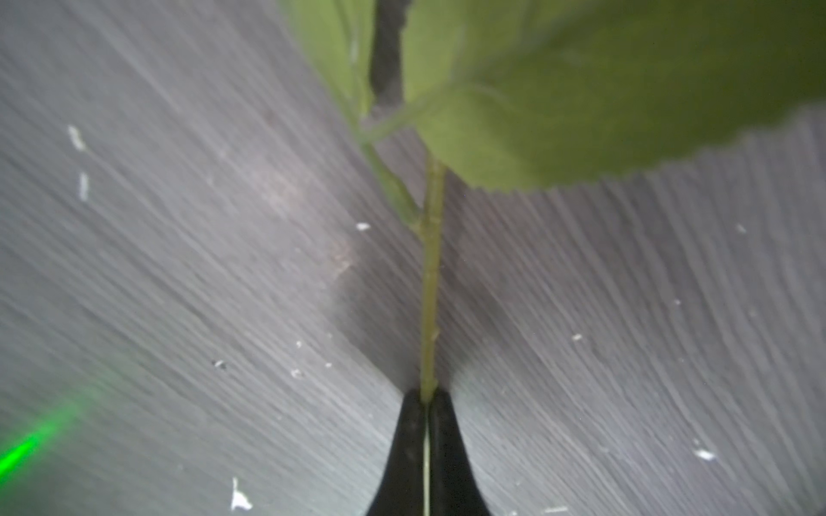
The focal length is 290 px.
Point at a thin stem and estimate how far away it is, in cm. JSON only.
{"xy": [434, 198], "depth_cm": 7.1}
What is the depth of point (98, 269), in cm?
8.1
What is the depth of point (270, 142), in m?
0.068
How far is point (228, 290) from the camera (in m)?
0.083
